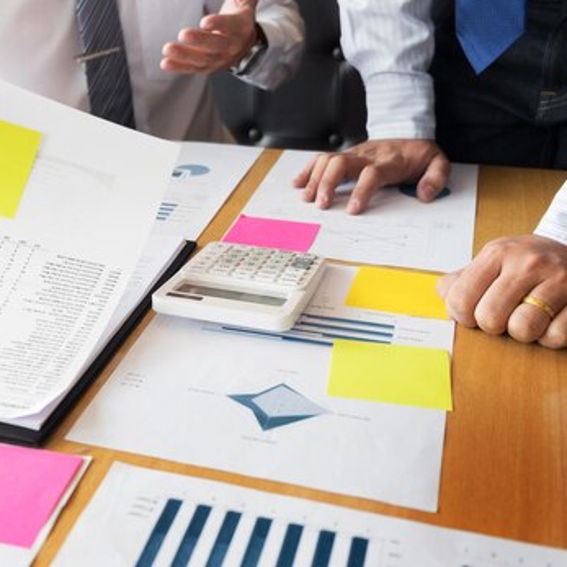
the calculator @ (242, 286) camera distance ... 0.877 m
